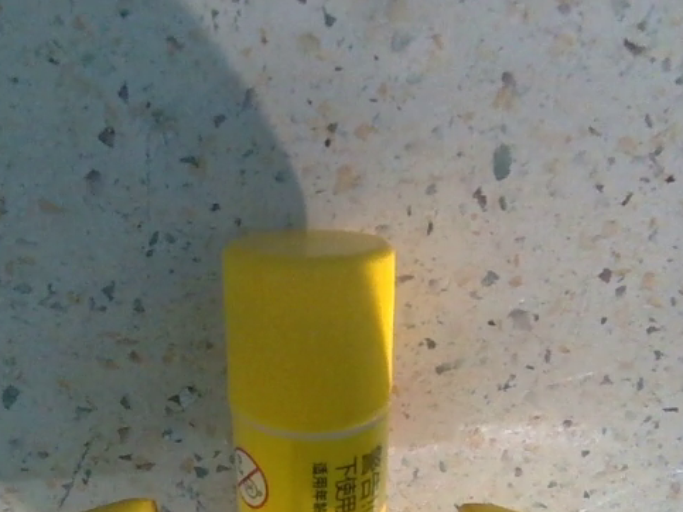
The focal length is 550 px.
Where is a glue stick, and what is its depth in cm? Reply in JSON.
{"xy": [308, 294], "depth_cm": 7.2}
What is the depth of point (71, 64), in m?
0.083
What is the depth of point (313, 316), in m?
0.073
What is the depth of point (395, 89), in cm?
8.7
